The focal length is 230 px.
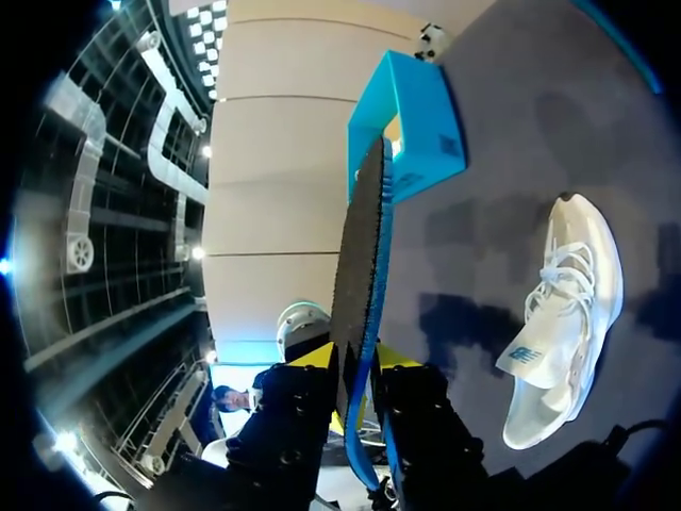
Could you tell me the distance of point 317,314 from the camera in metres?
0.312

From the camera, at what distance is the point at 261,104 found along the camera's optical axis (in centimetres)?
149.5

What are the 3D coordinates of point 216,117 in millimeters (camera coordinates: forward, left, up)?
(1412, 1251, 1298)

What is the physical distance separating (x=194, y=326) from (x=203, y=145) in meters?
5.404

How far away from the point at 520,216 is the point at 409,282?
1.259 ft

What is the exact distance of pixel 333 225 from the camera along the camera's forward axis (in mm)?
1898

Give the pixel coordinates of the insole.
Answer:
[362, 257]

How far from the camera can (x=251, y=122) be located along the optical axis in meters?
1.535

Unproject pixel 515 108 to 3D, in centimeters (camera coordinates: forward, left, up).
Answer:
(22.3, -25.5, 24.5)

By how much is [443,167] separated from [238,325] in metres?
1.981

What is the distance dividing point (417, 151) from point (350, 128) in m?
0.455

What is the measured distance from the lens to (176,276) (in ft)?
16.551

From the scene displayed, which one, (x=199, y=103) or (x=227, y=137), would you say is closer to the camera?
(x=227, y=137)

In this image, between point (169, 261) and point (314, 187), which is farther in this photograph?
point (169, 261)

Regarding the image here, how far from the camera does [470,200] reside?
1.211ft

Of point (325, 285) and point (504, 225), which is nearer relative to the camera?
point (504, 225)

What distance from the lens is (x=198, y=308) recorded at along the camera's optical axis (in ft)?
17.663

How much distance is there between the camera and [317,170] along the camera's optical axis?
5.956 ft
